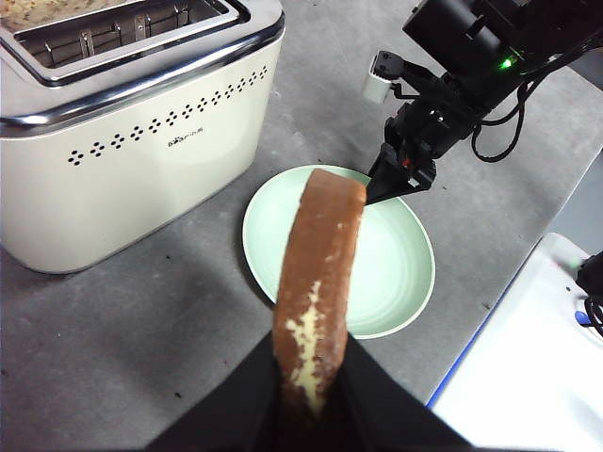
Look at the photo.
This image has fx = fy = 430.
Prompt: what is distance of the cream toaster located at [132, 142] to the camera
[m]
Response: 0.280 m

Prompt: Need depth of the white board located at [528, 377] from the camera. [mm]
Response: 429 mm

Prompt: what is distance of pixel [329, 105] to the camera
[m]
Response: 0.590 m

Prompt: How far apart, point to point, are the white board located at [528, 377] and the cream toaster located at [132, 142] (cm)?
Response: 41.9 cm

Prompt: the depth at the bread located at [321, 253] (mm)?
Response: 89 mm

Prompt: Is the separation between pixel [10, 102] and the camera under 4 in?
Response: no

